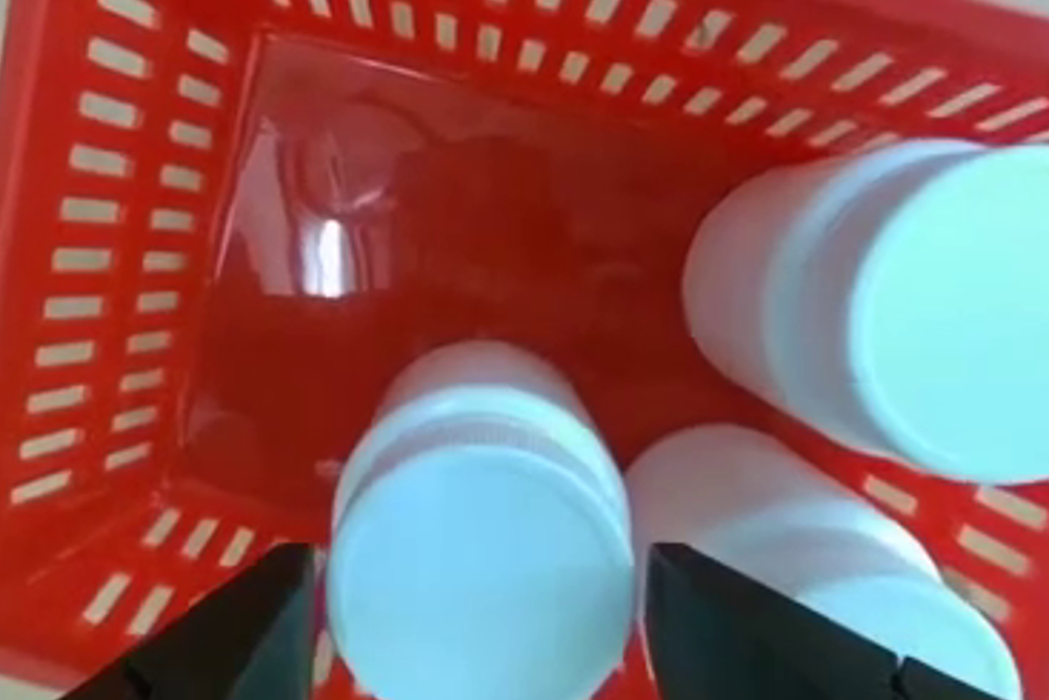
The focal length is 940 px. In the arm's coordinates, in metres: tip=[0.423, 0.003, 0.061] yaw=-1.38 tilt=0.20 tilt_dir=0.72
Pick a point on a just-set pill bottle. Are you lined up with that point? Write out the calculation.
Just-set pill bottle: pixel (478, 555)
Going straight down, the gripper lands at: (503, 592)
Gap right in the image: about -0.003 m
Gap up in the image: about 0.006 m
Image right, in the arm's axes = (cos(yaw), sin(yaw)) = (cos(-1.38), sin(-1.38)) = (0.190, -0.982)
Image up, in the arm's axes = (-sin(yaw), cos(yaw)) = (0.982, 0.190)
Move = gap right * image right + gap up * image up = -0.003 * (0.190, -0.982) + 0.006 * (0.982, 0.190) = (0.005, 0.004) m
Target = tip + move = (0.423, 0.003) + (0.005, 0.004) = (0.428, 0.007) m
Distance to move = sqrt(0.005^2 + 0.004^2) = 0.006 m
Lined up (within 0.02 m)? 0.006 < 0.02, so yes
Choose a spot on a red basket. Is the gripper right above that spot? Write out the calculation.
Red basket: pixel (447, 124)
Going straight down, the gripper lands at: (503, 592)
Gap right in the image: about -0.012 m
Gap up in the image: about 0.061 m
Image right, in the arm's axes = (cos(yaw), sin(yaw)) = (cos(-1.38), sin(-1.38)) = (0.190, -0.982)
Image up, in the arm's axes = (-sin(yaw), cos(yaw)) = (0.982, 0.190)
Move = gap right * image right + gap up * image up = -0.012 * (0.190, -0.982) + 0.061 * (0.982, 0.190) = (0.058, 0.023) m
Target = tip + move = (0.423, 0.003) + (0.058, 0.023) = (0.481, 0.026) m
Distance to move = sqrt(0.058^2 + 0.023^2) = 0.062 m
Lined up (within 0.02 m)? 0.062 >= 0.02, so no
